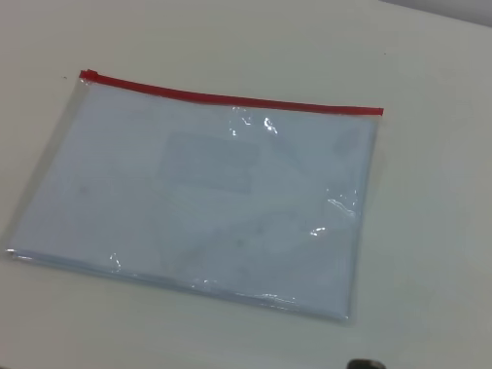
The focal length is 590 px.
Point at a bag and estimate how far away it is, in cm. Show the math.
Location: (200, 195)
Opposite edges: (37, 165), (363, 215)
Apparent span = √((363 - 37)² + (215 - 165)²) = 330 px
True span ≈ 31.5 cm
Distance from the camera = focal length × true span / apparent span = 590 × 31.5 / 330 = 56.3 cm
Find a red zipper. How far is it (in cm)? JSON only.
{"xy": [231, 98], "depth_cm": 62.7}
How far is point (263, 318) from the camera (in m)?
0.499
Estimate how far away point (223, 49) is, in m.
0.666
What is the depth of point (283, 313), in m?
0.502
